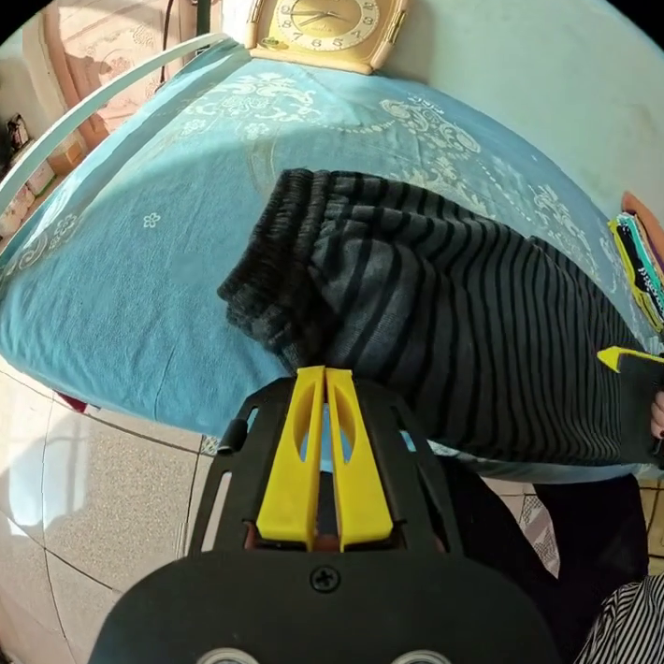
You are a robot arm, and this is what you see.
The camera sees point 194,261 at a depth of 0.296 m.
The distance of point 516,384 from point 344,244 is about 0.270 m.
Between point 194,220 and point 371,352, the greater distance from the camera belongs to point 194,220.
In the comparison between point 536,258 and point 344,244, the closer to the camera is point 344,244.
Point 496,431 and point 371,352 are 0.172 m apart.
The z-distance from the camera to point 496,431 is 0.243 m.
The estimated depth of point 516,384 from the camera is 0.287 m.
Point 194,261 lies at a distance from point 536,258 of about 0.524 m.
